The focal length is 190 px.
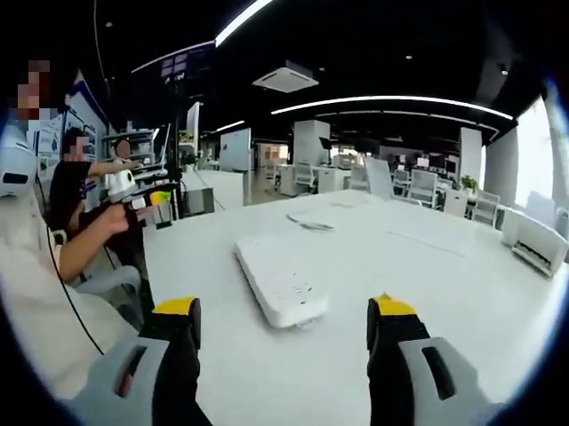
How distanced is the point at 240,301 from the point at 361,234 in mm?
369

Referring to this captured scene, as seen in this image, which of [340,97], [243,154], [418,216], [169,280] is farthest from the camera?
[340,97]

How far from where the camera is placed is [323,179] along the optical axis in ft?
12.06

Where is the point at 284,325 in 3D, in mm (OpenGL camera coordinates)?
(1, -114, -173)

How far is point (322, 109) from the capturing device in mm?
5063

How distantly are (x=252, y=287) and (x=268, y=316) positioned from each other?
0.06 m

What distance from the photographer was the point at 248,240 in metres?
0.34

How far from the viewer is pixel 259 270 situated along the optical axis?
0.25 metres

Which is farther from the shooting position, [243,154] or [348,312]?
[243,154]

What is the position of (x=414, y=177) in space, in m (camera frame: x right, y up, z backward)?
(2.075, 0.611, -2.408)

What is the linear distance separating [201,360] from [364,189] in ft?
12.14

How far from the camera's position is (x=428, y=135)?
4.04 m

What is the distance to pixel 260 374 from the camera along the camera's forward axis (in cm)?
12.5

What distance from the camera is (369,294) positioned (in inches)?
9.58

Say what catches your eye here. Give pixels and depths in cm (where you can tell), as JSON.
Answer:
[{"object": "white power strip", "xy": [280, 280], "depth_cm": 22.5}, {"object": "white table", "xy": [462, 293]}, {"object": "printer", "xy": [538, 244]}]

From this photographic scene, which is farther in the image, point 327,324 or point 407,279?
point 407,279

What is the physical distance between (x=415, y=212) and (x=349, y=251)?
578mm

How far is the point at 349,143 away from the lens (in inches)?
229.48
